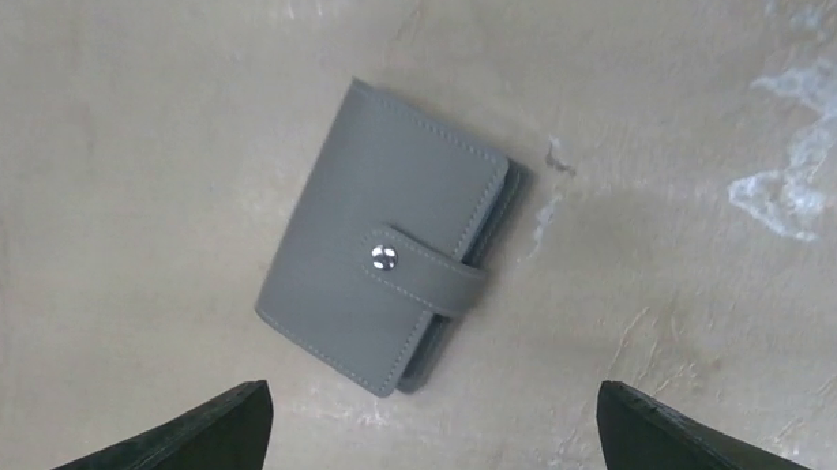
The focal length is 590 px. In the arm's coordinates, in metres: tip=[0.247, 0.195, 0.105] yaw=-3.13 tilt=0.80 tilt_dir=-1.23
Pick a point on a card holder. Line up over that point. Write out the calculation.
Card holder: at (374, 282)
Where the gripper would land: (507, 347)
Error right in the picture ≈ -0.049 m
Error up in the picture ≈ 0.027 m
Picture right, in the arm's axes = (cos(yaw), sin(yaw)) = (cos(-3.13), sin(-3.13)) = (-1.000, -0.012)
Picture up, in the arm's axes = (-sin(yaw), cos(yaw)) = (0.012, -1.000)
Move = error right × picture right + error up × picture up = -0.049 × (-1.000, -0.012) + 0.027 × (0.012, -1.000) = (0.049, -0.026) m
Goal = tip + move = (0.247, 0.195) + (0.049, -0.026) = (0.296, 0.169) m
Distance to move = √(0.049² + (-0.026)²) = 0.055 m
Lined up already (within 0.02 m)? 0.055 ≥ 0.02, so no
